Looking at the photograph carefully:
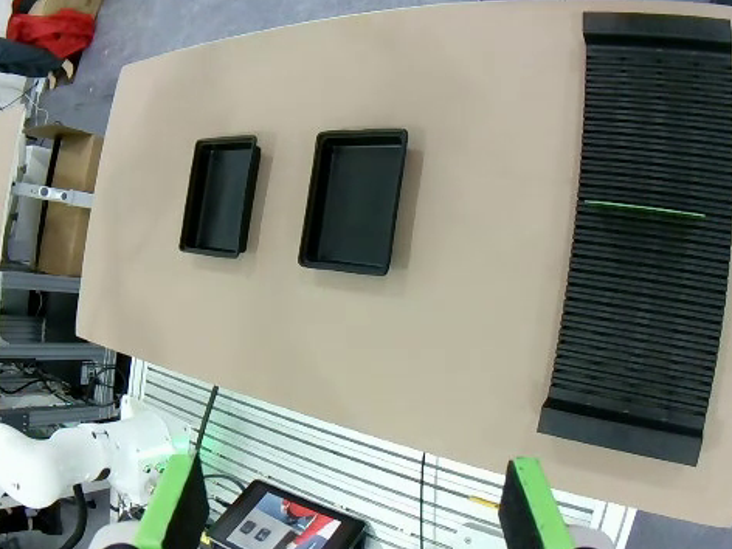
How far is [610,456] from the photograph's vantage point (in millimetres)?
553

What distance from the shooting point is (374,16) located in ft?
2.518

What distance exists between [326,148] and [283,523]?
605mm

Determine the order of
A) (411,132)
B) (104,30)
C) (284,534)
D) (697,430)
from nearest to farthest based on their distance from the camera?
(697,430) → (411,132) → (284,534) → (104,30)

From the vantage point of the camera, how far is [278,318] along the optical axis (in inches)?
31.46

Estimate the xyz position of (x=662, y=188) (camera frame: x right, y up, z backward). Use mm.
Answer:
(318, 96, -534)

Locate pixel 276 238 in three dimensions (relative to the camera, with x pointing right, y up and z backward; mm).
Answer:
(-132, 55, -815)

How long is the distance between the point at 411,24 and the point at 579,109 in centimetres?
27.5

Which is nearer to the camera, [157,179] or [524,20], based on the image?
[524,20]

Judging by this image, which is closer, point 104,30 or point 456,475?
point 456,475

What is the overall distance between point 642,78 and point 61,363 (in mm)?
2502

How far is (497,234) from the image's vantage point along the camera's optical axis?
649 millimetres

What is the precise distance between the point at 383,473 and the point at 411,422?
0.664 ft

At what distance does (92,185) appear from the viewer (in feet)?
6.597

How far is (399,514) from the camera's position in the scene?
816 millimetres

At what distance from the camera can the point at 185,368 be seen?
34.89 inches

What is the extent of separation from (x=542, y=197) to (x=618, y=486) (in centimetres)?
34.1

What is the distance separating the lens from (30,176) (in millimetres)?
2191

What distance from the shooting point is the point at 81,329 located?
3.480 feet

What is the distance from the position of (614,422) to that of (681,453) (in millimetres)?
79

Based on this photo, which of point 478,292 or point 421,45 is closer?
point 478,292

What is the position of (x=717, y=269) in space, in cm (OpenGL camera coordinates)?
(36.5, 1.2, -49.9)

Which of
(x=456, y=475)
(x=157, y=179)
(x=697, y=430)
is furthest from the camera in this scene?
(x=157, y=179)
